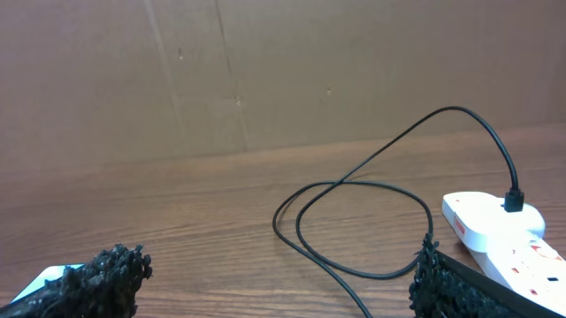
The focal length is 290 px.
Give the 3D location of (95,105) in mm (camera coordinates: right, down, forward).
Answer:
(-425, -120, 653)

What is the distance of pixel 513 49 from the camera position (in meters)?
0.517

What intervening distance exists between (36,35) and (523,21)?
37.33 inches

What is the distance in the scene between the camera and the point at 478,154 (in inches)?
19.30

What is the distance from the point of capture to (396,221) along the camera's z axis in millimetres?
372

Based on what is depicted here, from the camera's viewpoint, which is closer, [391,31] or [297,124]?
[391,31]

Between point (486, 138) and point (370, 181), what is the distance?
0.881 ft

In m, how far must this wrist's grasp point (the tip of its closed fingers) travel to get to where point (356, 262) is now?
0.257

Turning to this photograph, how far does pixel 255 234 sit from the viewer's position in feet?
1.288

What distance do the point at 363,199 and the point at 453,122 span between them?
0.307 m

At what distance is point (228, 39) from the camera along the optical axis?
564mm

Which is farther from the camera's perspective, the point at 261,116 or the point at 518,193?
the point at 261,116

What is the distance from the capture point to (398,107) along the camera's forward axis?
0.581 m

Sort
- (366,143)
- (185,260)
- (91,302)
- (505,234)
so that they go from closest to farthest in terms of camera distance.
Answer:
(91,302) → (505,234) → (185,260) → (366,143)

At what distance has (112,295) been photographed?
8.0 centimetres

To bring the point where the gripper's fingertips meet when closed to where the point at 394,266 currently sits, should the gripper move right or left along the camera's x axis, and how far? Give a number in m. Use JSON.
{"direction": "right", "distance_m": 0.124}

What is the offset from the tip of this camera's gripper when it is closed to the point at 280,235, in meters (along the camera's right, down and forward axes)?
(0.000, 0.065, 0.274)

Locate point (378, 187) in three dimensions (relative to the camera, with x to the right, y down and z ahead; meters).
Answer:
(0.153, 0.047, 0.447)

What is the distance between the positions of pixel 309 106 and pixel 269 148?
133 mm

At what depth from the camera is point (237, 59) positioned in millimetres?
579

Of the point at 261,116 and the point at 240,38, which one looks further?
the point at 261,116

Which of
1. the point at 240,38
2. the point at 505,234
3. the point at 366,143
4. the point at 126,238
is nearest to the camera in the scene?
the point at 505,234

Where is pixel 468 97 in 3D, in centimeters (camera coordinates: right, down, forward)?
(36.8, -11.8, 55.8)

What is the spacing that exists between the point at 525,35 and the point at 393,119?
0.259 meters

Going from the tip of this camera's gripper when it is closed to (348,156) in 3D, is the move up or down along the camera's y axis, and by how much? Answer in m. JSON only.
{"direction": "up", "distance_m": 0.036}

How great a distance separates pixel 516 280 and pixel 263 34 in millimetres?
520

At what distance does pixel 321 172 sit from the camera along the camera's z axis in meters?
0.517
